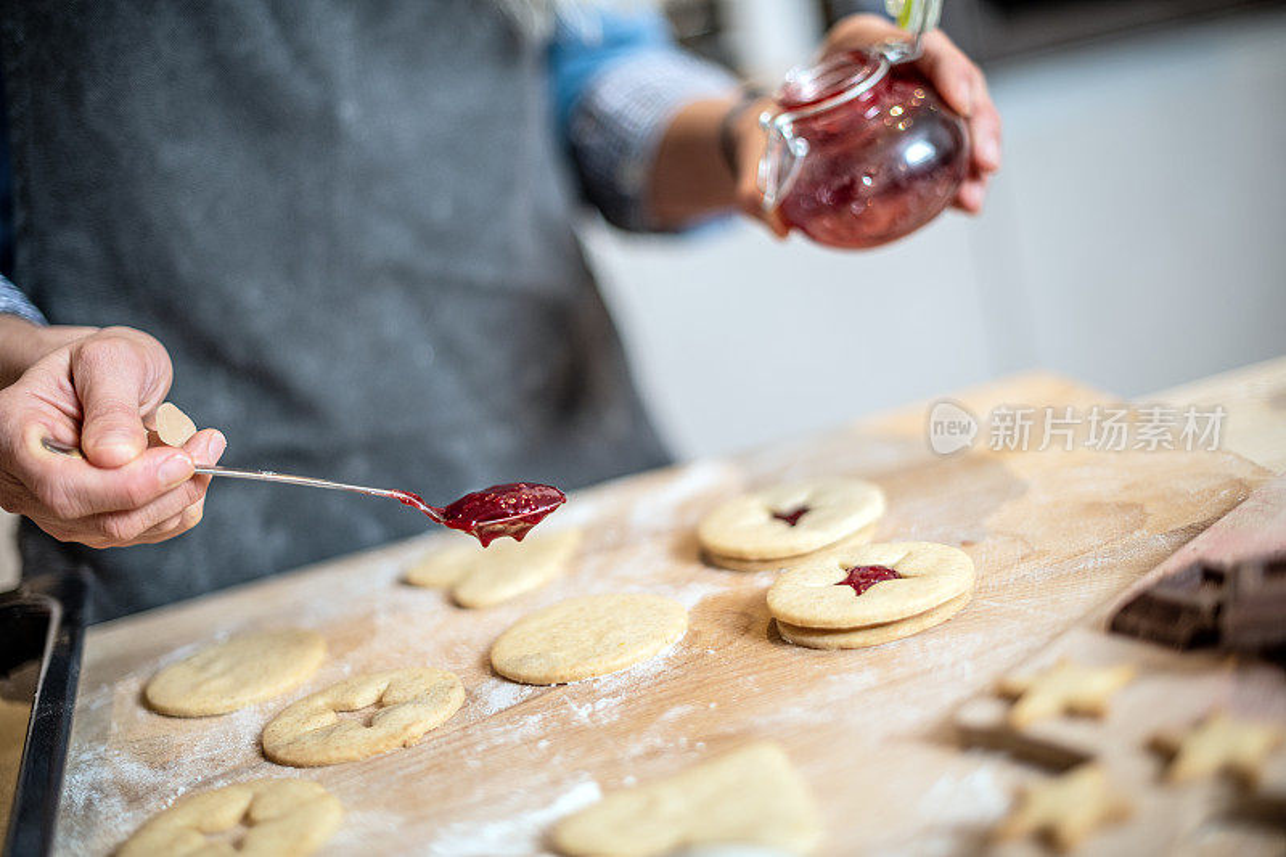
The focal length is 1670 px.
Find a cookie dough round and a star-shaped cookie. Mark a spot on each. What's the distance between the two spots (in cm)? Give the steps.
Cookie dough round: pixel (883, 597), depth ≈ 57.2 cm
Star-shaped cookie: pixel (1063, 692), depth ≈ 48.9 cm
Gap in the image plane ≈ 4.5 cm
Depth gap = 57.2 - 48.9 = 8.3 cm
Distance = √(gap in the image plane² + depth gap²) = √(4.5² + 8.3²) = 9.4 cm
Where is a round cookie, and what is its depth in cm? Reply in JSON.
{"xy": [248, 807], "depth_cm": 54.1}
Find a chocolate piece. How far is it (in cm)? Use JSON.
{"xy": [1177, 610], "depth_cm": 50.7}
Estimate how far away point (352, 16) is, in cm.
77.4
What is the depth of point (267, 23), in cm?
75.5
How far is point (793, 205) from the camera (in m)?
0.638
